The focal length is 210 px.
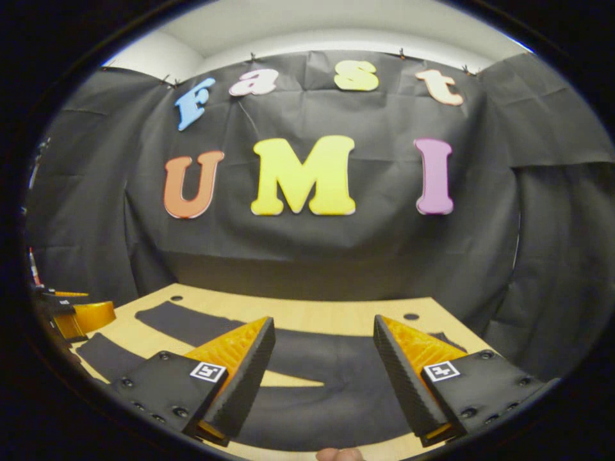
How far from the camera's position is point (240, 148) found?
0.69 meters

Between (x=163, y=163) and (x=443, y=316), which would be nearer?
(x=443, y=316)

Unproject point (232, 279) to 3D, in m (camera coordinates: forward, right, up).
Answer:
(0.734, -0.293, -0.211)

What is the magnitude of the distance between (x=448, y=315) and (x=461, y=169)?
62.5 cm

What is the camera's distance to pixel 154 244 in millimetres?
707

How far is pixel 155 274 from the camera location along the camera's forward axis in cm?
69.9

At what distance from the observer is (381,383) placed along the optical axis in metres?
0.26

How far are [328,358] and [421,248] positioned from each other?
531 mm

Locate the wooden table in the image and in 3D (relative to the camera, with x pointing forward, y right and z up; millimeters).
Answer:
(310, 310), at (642, 6, -306)

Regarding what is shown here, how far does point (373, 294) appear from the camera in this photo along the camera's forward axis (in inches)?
27.41

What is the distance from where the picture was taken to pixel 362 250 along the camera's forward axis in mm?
664

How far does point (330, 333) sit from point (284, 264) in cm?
31.1

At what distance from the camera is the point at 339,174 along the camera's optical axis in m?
0.67

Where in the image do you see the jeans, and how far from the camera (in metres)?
(323, 378), 0.299 metres

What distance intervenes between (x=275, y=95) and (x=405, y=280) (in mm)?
1003

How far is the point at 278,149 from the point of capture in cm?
68.9

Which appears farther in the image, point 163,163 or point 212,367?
point 163,163

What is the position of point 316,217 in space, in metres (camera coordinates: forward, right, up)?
(0.678, 0.031, 0.049)
